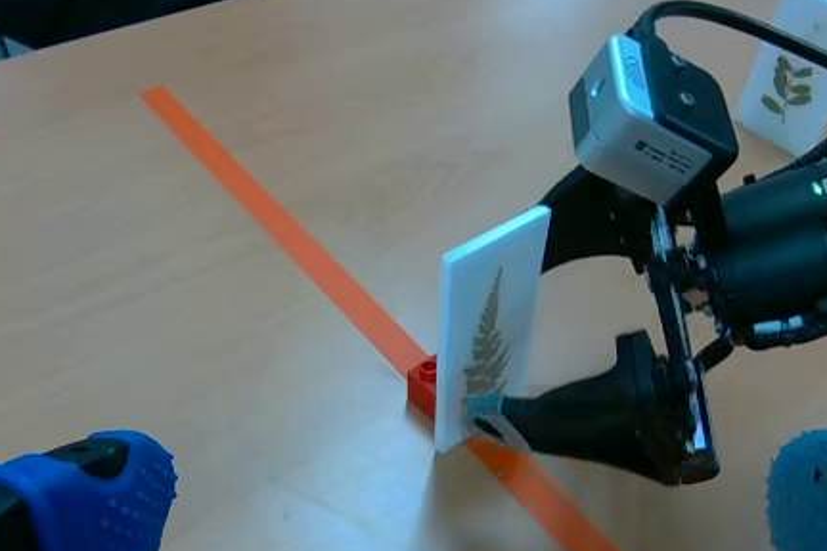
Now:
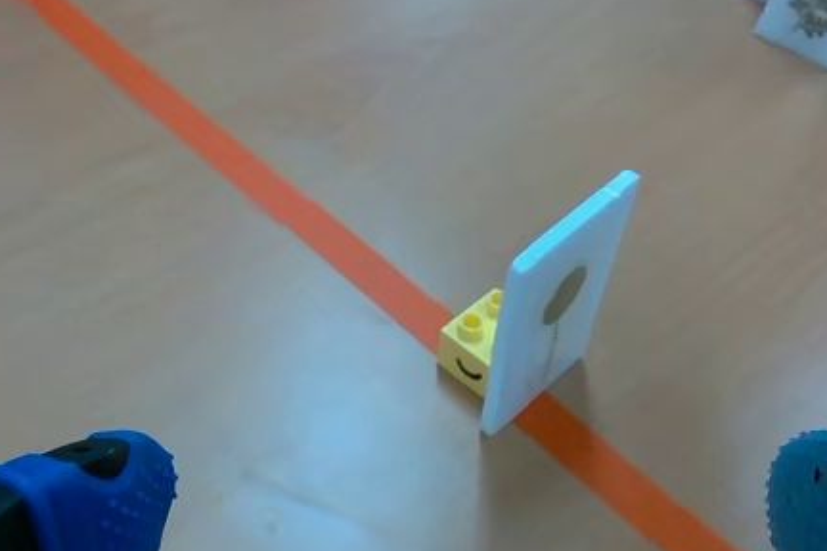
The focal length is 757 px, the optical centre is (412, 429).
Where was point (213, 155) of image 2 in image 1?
[279, 235]
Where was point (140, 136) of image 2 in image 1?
[228, 217]
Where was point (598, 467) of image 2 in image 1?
[530, 492]
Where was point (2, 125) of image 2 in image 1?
[130, 202]
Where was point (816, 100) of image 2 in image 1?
hidden
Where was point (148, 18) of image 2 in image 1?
[246, 126]
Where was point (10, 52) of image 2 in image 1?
[142, 148]
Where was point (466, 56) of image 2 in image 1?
[487, 169]
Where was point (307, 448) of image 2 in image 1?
[314, 456]
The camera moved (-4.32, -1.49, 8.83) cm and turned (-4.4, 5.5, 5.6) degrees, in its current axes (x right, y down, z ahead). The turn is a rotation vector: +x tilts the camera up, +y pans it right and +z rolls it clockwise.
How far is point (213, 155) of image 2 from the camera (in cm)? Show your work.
In image 1: (279, 235)
Lens distortion: small
Corrected for the turn = (279, 235) rotated by (4.4, -5.5, -5.6) degrees = (176, 185)
Disparity in x = 176 - 213 = -37 px
Pixels from centre = 176 - 412 = -236 px
Depth = (focal length * move right - pixels from centre * move ahead) / disparity = (757 * (-4.32) - (-236) * 8.83) / (-37) = (-3270.24 - (-2083.88)) / (-37) = -1186.36 / (-37) = 32.1 cm
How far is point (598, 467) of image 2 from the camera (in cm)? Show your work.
In image 1: (530, 492)
Lens distortion: small
Corrected for the turn = (530, 492) rotated by (4.4, -5.5, -5.6) degrees = (459, 425)
Disparity in x = 459 - 598 = -139 px
Pixels from centre = 459 - 412 = 47 px
Depth = (focal length * move right - pixels from centre * move ahead) / disparity = (757 * (-4.32) - 47 * 8.83) / (-139) = (-3270.24 - 415.01) / (-139) = -3685.25 / (-139) = 26.5 cm
